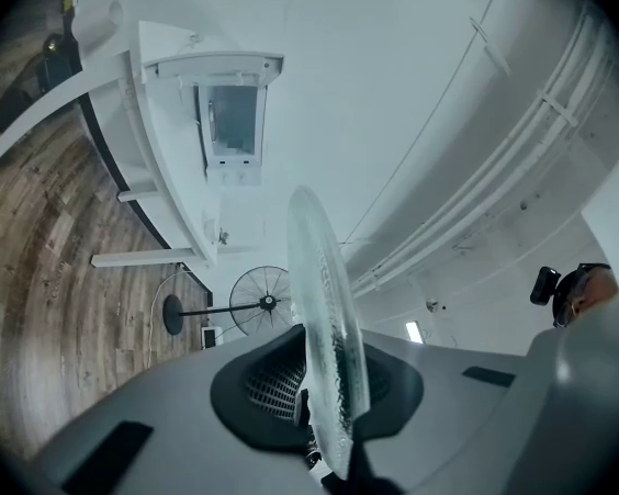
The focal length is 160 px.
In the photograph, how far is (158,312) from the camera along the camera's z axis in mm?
1145

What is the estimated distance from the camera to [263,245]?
183.2 cm

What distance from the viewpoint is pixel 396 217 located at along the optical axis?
6.601 feet

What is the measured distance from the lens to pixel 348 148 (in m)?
1.053

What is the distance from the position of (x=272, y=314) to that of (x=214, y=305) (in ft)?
5.475

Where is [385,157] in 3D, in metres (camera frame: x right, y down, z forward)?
(0.612, -0.720, 1.168)

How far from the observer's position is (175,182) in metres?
0.352

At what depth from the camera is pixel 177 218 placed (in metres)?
0.456

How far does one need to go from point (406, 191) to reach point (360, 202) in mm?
549

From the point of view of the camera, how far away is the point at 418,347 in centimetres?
6.6

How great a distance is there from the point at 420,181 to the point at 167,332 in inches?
117.05

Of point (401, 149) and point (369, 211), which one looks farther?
point (369, 211)

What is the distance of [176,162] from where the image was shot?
0.348 meters

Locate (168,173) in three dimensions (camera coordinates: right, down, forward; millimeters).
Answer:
(-349, -183, 316)

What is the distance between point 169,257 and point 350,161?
4.277 feet

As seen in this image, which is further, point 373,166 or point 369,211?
point 369,211

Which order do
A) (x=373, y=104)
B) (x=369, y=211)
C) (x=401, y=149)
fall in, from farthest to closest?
(x=369, y=211) > (x=401, y=149) > (x=373, y=104)

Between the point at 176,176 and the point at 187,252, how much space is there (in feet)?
1.510

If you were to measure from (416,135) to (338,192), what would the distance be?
797 mm

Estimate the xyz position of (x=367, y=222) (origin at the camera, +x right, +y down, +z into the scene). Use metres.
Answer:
(0.703, -0.308, 1.954)

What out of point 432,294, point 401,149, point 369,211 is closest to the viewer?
point 401,149

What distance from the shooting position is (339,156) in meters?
1.097
